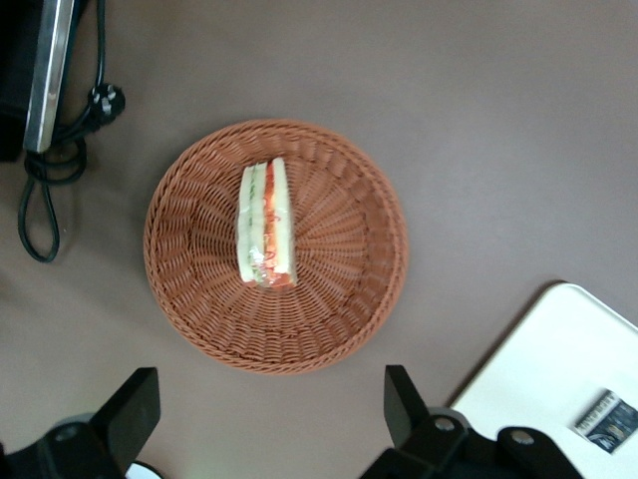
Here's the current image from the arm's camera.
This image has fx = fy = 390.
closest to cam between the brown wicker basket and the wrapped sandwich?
the wrapped sandwich
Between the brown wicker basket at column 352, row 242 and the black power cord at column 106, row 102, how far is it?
roughly 31.3 cm
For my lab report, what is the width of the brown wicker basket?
roughly 29.1 cm
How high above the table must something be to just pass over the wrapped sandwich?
roughly 12.6 cm
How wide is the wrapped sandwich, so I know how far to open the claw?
roughly 5.4 cm
